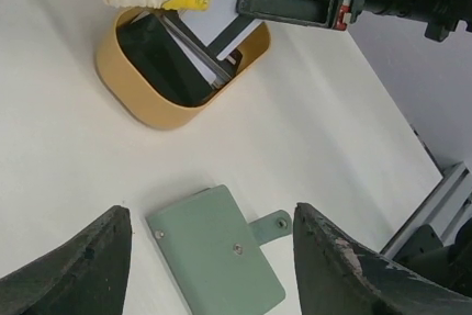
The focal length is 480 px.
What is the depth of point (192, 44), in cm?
42.4
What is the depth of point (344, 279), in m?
0.089
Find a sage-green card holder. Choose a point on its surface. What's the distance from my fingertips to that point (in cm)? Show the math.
Where the fingertips would meet: at (210, 215), depth ≈ 14.9 cm
Sage-green card holder: at (211, 243), depth ≈ 36.2 cm
Forward = object depth - fingertip depth = 36.2 - 14.9 = 21.3 cm
Right of the fingertips ≈ -0.3 cm
Down from the fingertips ≈ 4.8 cm
Distance = √(forward² + right² + down²) = √(21.3² + (-0.3)² + 4.8²) = 21.8 cm
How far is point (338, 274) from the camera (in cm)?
9.3
